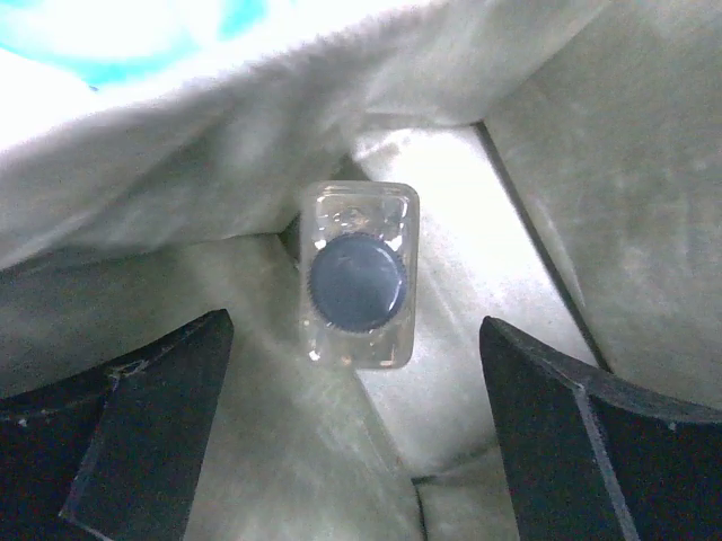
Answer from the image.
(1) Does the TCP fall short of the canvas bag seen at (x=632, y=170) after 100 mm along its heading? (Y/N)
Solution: N
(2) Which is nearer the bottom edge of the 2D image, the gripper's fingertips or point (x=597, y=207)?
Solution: The gripper's fingertips
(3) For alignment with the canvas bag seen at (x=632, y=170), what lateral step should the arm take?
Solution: Right: 12.6 cm
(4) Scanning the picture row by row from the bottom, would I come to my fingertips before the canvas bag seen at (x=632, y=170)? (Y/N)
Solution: Y
